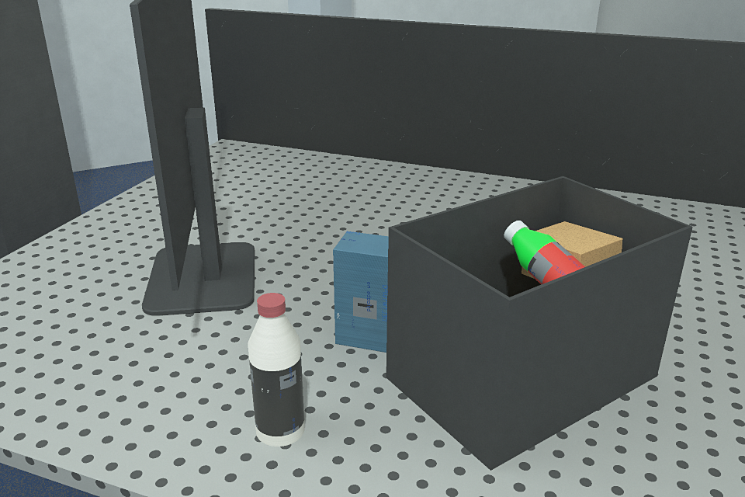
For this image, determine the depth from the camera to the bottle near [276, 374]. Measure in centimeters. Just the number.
74.8
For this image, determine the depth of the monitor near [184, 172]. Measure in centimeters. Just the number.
96.5
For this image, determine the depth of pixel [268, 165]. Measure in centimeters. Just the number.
163.0
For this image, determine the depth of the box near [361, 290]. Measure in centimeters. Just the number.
92.4
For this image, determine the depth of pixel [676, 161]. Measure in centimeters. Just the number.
142.4
